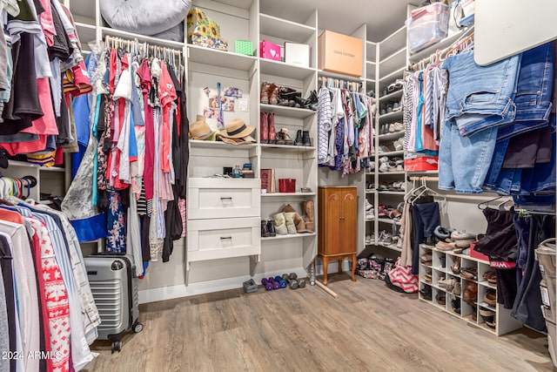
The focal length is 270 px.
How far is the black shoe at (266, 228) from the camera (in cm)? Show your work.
Edges: (265, 219), (266, 237)
Actual size parallel to the image plane ≈ 17.0 cm
Size in pixels = √((266 − 265)² + (237 − 219)²) = 18 px
Distance = focal length × actual size / size in pixels = 270 × 17.0 / 18 = 255.0 cm
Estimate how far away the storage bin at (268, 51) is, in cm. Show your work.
Edges: (259, 50), (281, 50)
Actual size parallel to the image plane ≈ 21.4 cm
Size in pixels = 281 − 259 = 22 px
Distance = focal length × actual size / size in pixels = 270 × 21.4 / 22 = 262.6 cm
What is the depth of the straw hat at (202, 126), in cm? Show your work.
Edges: (189, 131), (215, 131)
Actual size parallel to the image plane ≈ 22.6 cm
Size in pixels = 215 − 189 = 26 px
Distance = focal length × actual size / size in pixels = 270 × 22.6 / 26 = 234.7 cm
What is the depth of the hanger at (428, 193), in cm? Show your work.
Edges: (406, 199), (447, 199)
Actual size parallel to the image plane ≈ 39.4 cm
Size in pixels = 447 − 406 = 41 px
Distance = focal length × actual size / size in pixels = 270 × 39.4 / 41 = 259.5 cm
